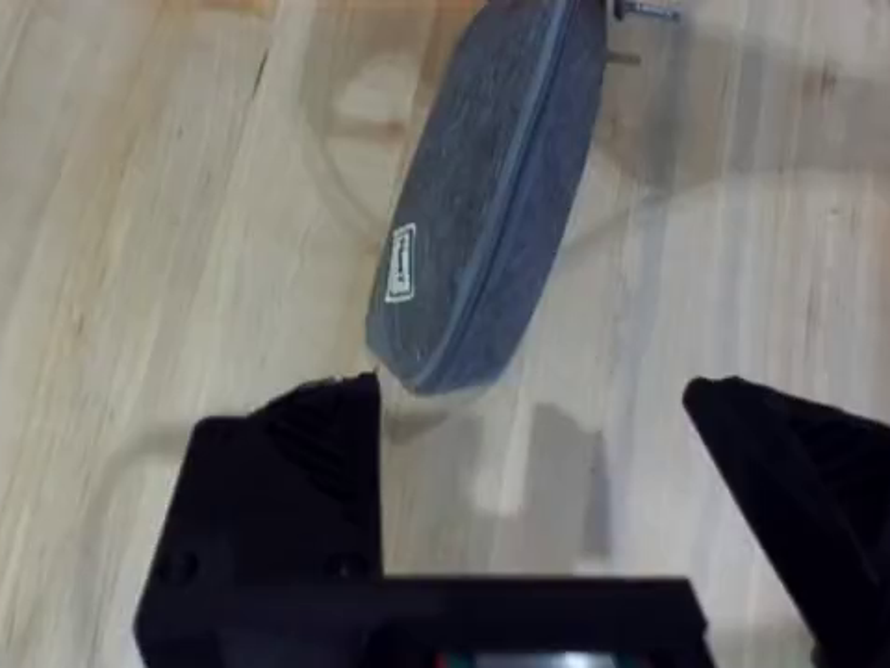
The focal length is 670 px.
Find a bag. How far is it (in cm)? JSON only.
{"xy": [401, 264], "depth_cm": 33.0}
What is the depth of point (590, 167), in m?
0.40
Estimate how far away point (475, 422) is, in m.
0.36
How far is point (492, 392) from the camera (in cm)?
36.7
